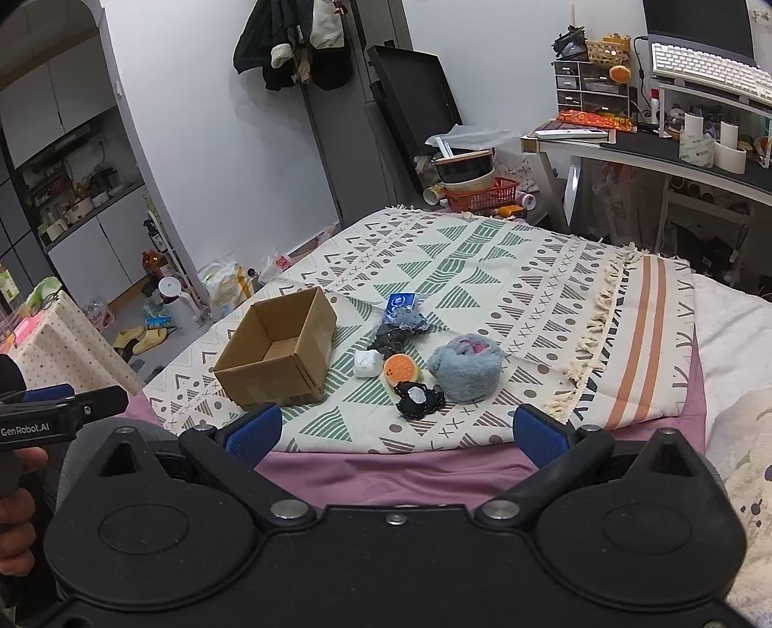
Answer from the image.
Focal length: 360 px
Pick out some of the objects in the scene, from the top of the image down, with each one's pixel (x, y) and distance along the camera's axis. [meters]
orange round object: [620, 74]; 0.641 m
black monitor: [420, 102]; 1.043 m
red plastic basket: [503, 193]; 0.924 m
blue packet: [400, 300]; 0.625 m
yellow slipper: [124, 337]; 1.699 m
yellow slipper: [153, 338]; 1.619 m
cardboard box: [280, 353]; 0.666 m
white crumpled tissue: [368, 363]; 0.541 m
orange round object: [398, 368]; 0.514 m

